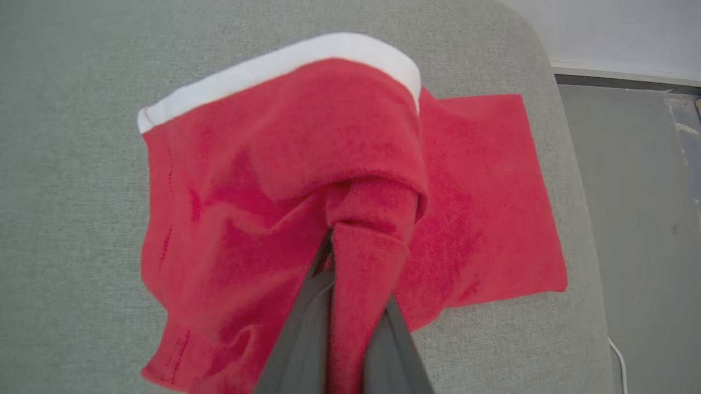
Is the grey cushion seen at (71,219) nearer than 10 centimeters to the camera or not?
No.
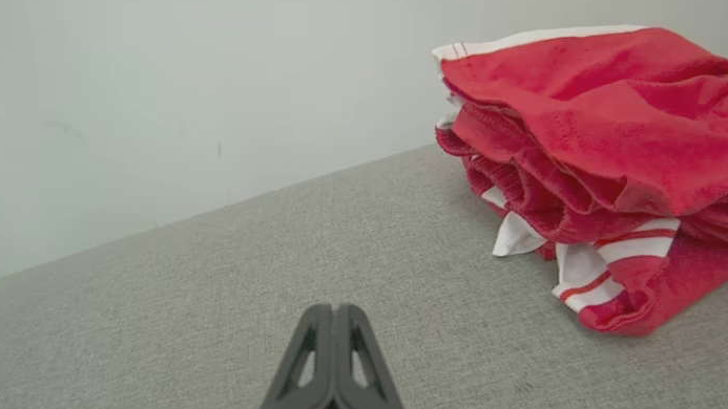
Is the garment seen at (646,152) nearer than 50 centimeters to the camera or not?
Yes.
